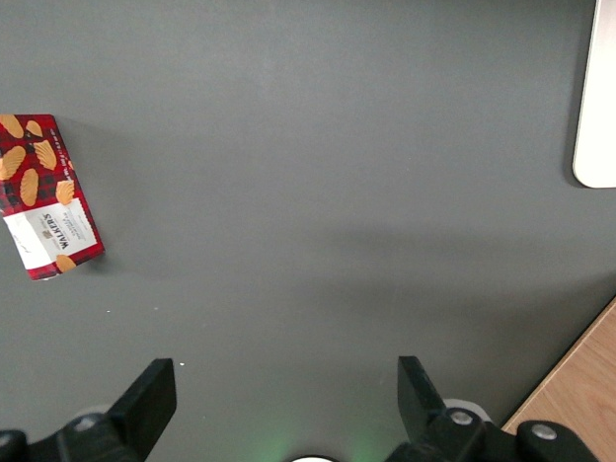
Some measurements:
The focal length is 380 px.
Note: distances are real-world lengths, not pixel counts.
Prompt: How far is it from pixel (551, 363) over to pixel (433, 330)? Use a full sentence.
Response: From pixel (551, 363) to pixel (433, 330) it is 7.8 in.

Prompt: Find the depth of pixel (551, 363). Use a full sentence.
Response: From the lens, pixel (551, 363) is about 23.7 in away.

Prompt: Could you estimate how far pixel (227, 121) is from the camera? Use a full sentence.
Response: The distance from the camera to pixel (227, 121) is 21.2 in.

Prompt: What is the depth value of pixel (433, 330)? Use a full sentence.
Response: The camera sees pixel (433, 330) at a depth of 23.6 in.

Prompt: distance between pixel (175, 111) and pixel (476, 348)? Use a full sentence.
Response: The 3D distance between pixel (175, 111) and pixel (476, 348) comes to 22.9 in.

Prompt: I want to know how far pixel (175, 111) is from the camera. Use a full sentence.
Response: Pixel (175, 111) appears at a camera distance of 21.2 in.

